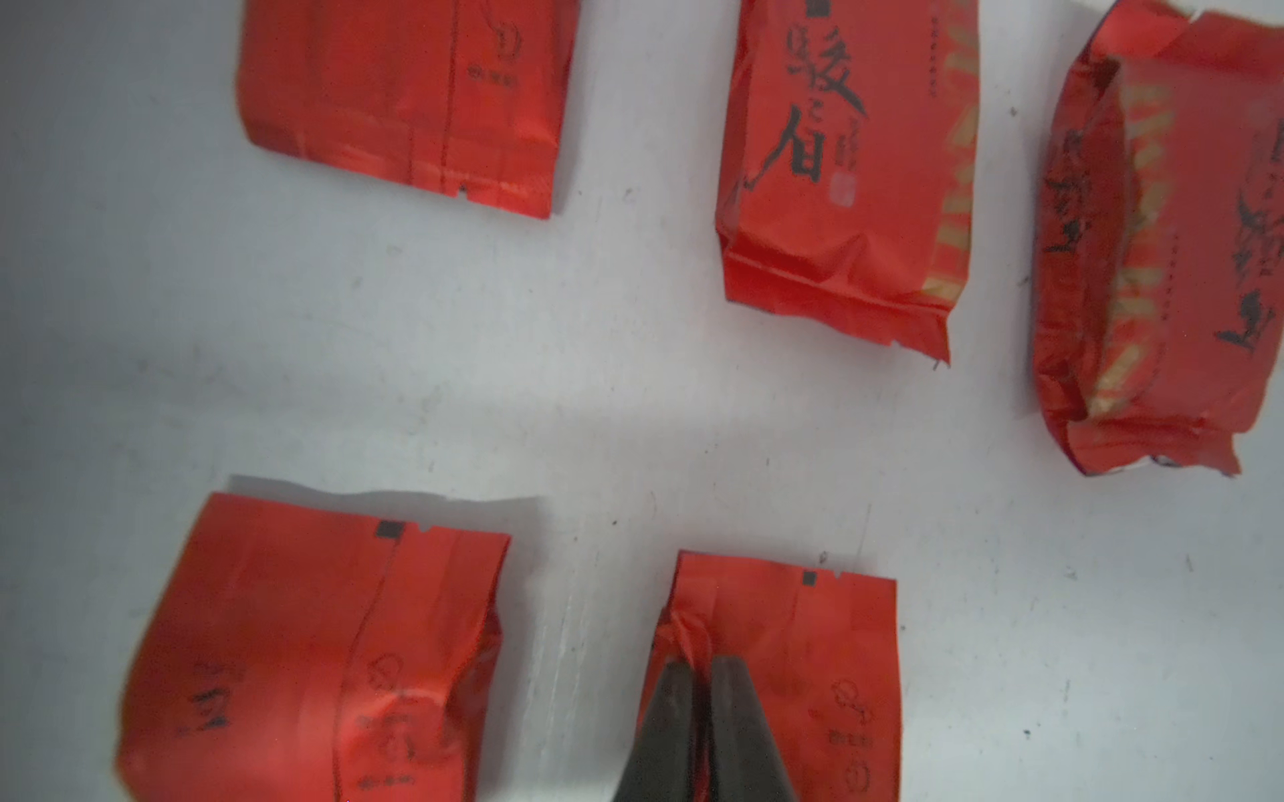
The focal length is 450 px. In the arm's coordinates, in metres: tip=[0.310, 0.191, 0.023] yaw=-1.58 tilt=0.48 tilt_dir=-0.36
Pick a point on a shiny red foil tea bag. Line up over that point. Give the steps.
Shiny red foil tea bag: pixel (800, 659)
Spot straight below the gripper: (680, 670)
Gap right in the picture ≈ 0.023 m
Gap up in the picture ≈ 0.003 m
Picture right, in the arm's axes = (cos(yaw), sin(yaw)) = (cos(-1.58), sin(-1.58)) = (-0.009, -1.000)
Picture up, in the arm's axes = (-sin(yaw), cos(yaw)) = (1.000, -0.009)
Move = gap right × picture right + gap up × picture up = 0.023 × (-0.009, -1.000) + 0.003 × (1.000, -0.009) = (0.003, -0.023) m
Target = tip + move = (0.310, 0.191) + (0.003, -0.023) = (0.313, 0.168) m
Length of the move = √(0.003² + (-0.023)²) = 0.023 m
Lined up before moving (within 0.02 m)? 0.023 ≥ 0.02, so no
